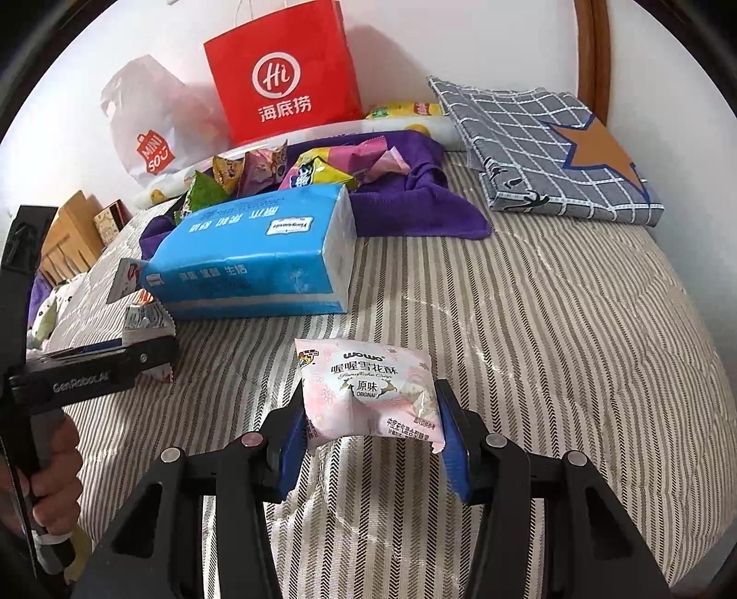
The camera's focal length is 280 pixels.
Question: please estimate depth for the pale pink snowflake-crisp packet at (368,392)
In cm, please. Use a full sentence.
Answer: The depth of the pale pink snowflake-crisp packet at (368,392) is 9.5 cm.

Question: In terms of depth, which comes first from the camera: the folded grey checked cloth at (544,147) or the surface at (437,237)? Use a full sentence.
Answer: In the depth comparison of the folded grey checked cloth at (544,147) and the surface at (437,237), the closer one is the surface at (437,237).

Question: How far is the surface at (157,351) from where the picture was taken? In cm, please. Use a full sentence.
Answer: In camera coordinates, the surface at (157,351) has a depth of 14.6 cm.

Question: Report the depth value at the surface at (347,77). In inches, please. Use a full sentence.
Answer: From the viewpoint of this photo, the surface at (347,77) is 12.4 in away.

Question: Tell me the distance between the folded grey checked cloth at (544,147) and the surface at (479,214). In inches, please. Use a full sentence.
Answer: The actual distance between the folded grey checked cloth at (544,147) and the surface at (479,214) is close to 7.3 in.

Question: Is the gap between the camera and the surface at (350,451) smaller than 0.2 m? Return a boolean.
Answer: True

